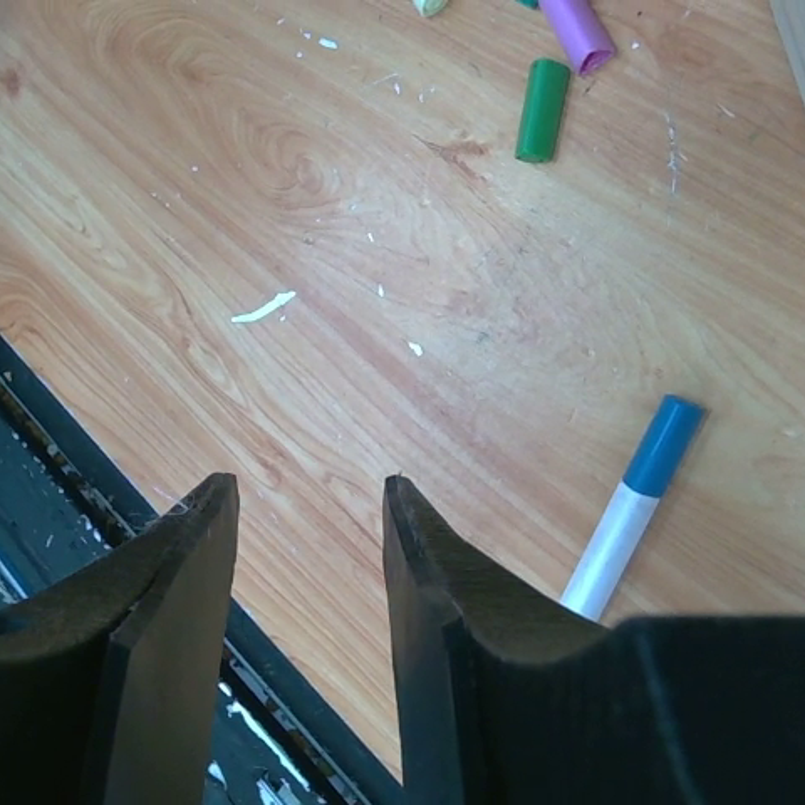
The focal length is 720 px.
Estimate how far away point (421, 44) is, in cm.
26.0
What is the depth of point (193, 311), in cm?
31.9
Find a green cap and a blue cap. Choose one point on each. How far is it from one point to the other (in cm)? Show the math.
Green cap: pixel (540, 124), depth: about 23.1 cm
Blue cap: pixel (678, 418), depth: about 21.2 cm
Difference across the image: about 10.0 cm
Depth difference = 23.1 - 21.2 = 1.9 cm
Straight-line distance = sqrt(difference across the image^2 + depth difference^2) = sqrt(10.0^2 + 1.9^2) = 10.2 cm
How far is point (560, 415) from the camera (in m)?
0.239
